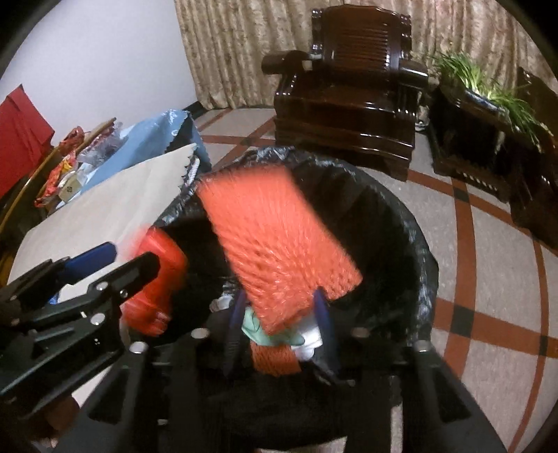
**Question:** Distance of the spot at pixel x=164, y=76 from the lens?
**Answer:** 157.2 cm.

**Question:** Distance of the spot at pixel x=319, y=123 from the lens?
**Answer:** 100.4 cm.

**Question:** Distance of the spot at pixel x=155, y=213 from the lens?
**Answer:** 33.0 cm.

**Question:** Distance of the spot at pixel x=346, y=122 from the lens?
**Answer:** 92.1 cm.

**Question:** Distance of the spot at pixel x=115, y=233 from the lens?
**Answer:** 31.5 cm.

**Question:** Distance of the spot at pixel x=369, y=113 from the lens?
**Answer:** 82.0 cm.

